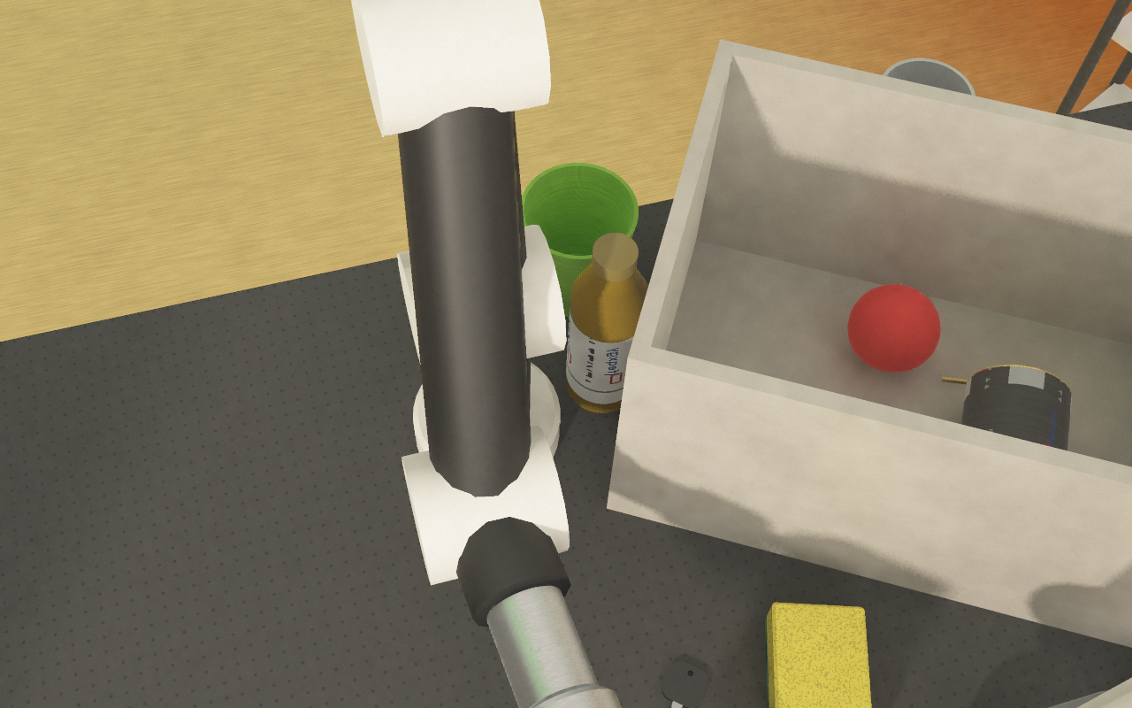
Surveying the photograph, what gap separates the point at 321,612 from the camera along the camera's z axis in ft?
2.96

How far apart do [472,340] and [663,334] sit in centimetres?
20.3

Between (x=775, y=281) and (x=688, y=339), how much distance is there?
0.09 m

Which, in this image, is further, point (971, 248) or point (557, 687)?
point (971, 248)

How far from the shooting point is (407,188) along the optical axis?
2.328 feet

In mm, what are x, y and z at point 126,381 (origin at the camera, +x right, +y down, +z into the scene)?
(-334, 21, 989)

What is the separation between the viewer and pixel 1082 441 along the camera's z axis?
98.4 centimetres

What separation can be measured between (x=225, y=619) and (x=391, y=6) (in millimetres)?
461

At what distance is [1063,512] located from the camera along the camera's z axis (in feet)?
2.54

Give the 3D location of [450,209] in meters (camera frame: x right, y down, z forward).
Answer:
(-0.062, -0.077, 0.697)

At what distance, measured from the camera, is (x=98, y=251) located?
6.606 feet

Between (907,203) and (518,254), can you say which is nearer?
(518,254)

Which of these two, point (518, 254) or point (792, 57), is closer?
point (518, 254)

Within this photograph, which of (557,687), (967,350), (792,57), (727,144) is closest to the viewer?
(557,687)

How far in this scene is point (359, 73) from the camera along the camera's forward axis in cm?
221.0

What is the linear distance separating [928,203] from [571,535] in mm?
355

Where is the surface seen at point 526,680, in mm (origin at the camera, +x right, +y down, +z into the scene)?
(-22, 186, 743)

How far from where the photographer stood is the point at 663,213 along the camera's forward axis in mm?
1082

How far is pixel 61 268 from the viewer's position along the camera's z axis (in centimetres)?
199.6

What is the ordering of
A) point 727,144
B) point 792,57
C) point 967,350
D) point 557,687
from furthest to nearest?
point 967,350 > point 727,144 > point 792,57 > point 557,687

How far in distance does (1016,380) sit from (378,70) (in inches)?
20.64

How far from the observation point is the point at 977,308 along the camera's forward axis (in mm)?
1041

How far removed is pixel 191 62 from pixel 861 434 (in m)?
1.75
